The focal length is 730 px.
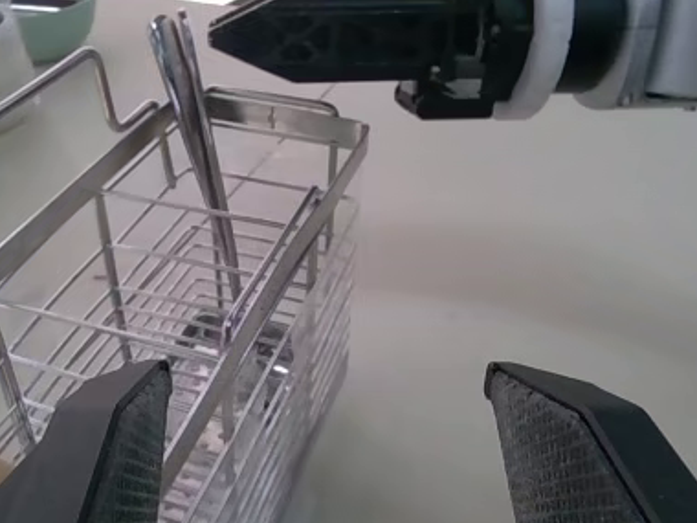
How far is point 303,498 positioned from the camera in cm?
29.8

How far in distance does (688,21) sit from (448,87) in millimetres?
81

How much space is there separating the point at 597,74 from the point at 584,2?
0.03 m

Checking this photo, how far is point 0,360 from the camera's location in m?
0.20

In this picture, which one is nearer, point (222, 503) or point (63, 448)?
point (63, 448)

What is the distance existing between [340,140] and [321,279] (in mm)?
53

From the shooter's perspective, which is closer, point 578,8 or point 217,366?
point 217,366

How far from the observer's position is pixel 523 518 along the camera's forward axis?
0.312 ft

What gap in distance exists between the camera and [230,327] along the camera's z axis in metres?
0.18

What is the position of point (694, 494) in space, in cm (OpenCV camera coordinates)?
(3.2, 2.2, 6.9)

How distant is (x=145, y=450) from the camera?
8.3cm

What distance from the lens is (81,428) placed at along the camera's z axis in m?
0.07

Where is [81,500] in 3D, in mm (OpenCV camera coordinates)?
(-24, 22, 62)

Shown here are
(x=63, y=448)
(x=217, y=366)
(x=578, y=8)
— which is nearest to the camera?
(x=63, y=448)

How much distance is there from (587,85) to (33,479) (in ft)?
0.83

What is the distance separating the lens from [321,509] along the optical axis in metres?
0.29

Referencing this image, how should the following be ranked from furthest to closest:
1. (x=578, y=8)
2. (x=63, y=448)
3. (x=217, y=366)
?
(x=578, y=8)
(x=217, y=366)
(x=63, y=448)

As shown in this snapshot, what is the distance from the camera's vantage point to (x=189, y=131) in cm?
27.1

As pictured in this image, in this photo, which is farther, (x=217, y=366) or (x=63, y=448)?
(x=217, y=366)

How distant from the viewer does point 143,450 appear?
8.1cm

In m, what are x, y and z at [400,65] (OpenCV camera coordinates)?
(0.016, -0.064, 0.247)
